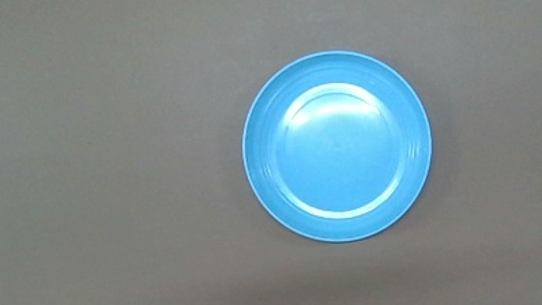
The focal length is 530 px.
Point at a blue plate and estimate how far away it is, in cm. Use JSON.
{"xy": [335, 131], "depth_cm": 56.5}
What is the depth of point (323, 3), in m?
0.551
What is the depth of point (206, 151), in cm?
57.5
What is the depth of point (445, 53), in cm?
55.8
